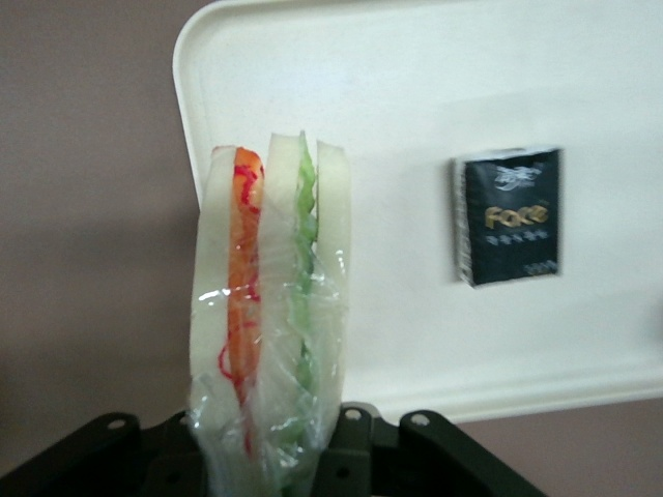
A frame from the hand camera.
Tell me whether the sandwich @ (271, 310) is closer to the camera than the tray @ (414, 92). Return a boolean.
true
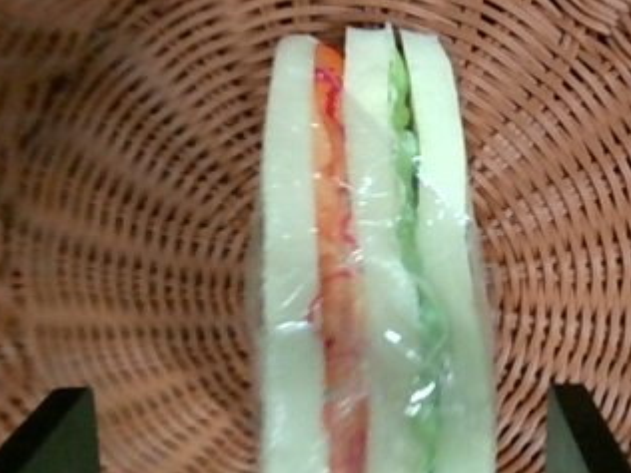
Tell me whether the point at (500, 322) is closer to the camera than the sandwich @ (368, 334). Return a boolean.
false
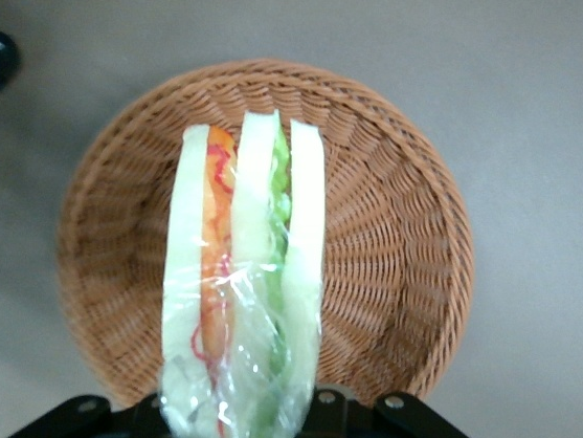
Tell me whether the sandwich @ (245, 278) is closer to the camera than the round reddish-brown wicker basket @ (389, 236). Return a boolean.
true
